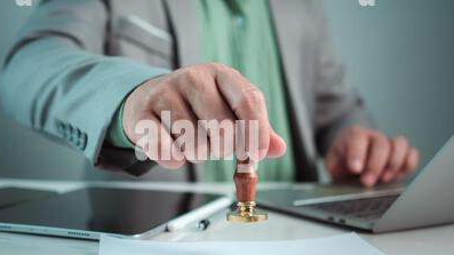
the white stylus pen, width
Give it in mm. Number only.

9

Give the depth of the laptop keyboard relative to the camera. Give it in mm. Number only.

666

Measure the straight-line distance from the tablet at pixel (95, 213) to the white stylus pen at pixel (198, 214). Give it in mm. Number only.

81

